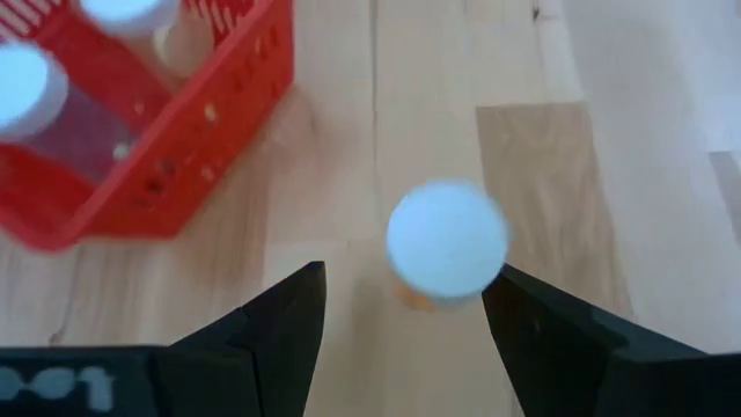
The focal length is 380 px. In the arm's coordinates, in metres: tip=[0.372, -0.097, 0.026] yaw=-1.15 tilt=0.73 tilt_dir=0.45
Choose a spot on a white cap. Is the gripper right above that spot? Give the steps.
White cap: pixel (35, 81)
Spot straight below the gripper: (407, 278)
Offset right in the image ~ -0.095 m
Offset up in the image ~ 0.044 m
Image right, in the arm's axes = (cos(yaw), sin(yaw)) = (cos(-1.15), sin(-1.15)) = (0.408, -0.913)
Image up, in the arm's axes = (-sin(yaw), cos(yaw)) = (0.913, 0.408)
Move = offset right * image right + offset up * image up = -0.095 * (0.408, -0.913) + 0.044 * (0.913, 0.408) = (0.001, 0.105) m
Target = tip + move = (0.372, -0.097) + (0.001, 0.105) = (0.373, 0.008) m
Distance to move = sqrt(0.001**2 + 0.105**2) = 0.105 m
Lined up (within 0.02 m)? 0.105 >= 0.02, so no
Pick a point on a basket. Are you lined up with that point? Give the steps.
Basket: pixel (197, 126)
Spot straight below the gripper: (407, 278)
Offset right in the image ~ -0.061 m
Offset up in the image ~ 0.042 m
Image right, in the arm's axes = (cos(yaw), sin(yaw)) = (cos(-1.15), sin(-1.15)) = (0.408, -0.913)
Image up, in the arm's axes = (-sin(yaw), cos(yaw)) = (0.913, 0.408)
Move = offset right * image right + offset up * image up = -0.061 * (0.408, -0.913) + 0.042 * (0.913, 0.408) = (0.013, 0.073) m
Target = tip + move = (0.372, -0.097) + (0.013, 0.073) = (0.385, -0.024) m
Distance to move = sqrt(0.013**2 + 0.073**2) = 0.074 m
Lined up (within 0.02 m)? 0.074 >= 0.02, so no
